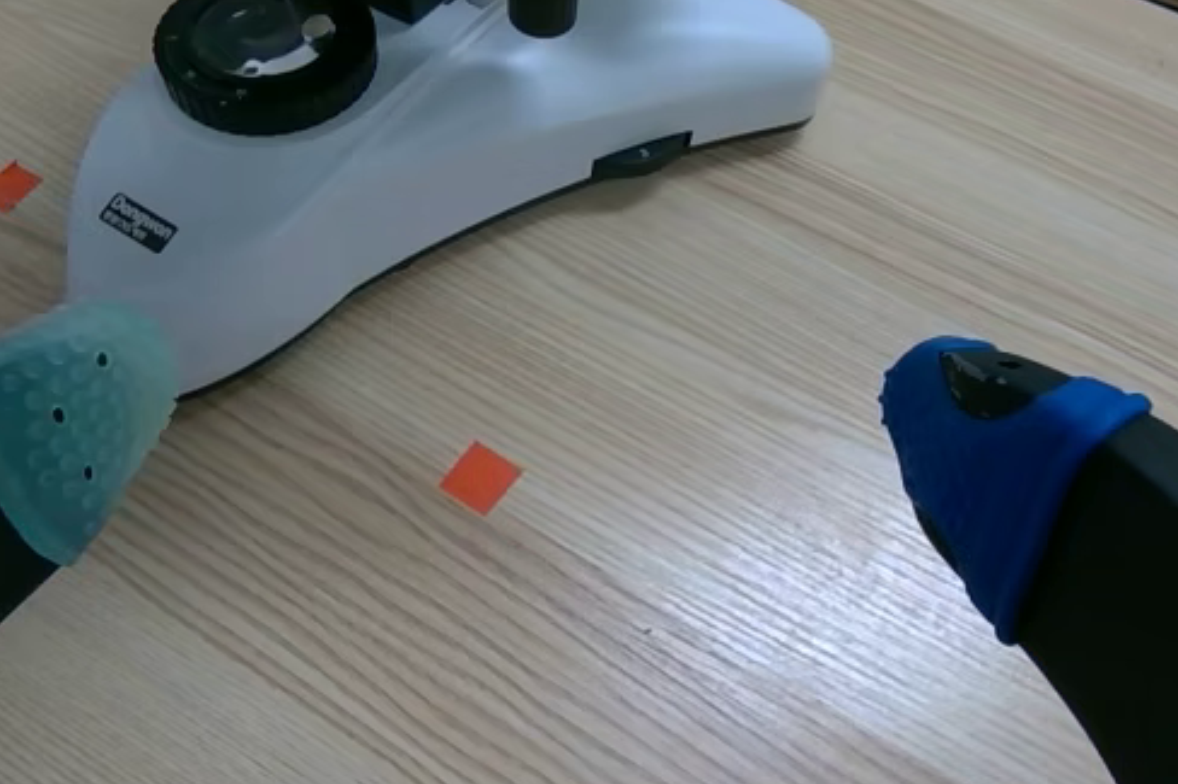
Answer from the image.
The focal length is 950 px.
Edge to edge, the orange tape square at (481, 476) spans 0.02 meters.
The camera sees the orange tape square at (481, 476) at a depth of 0.30 meters.
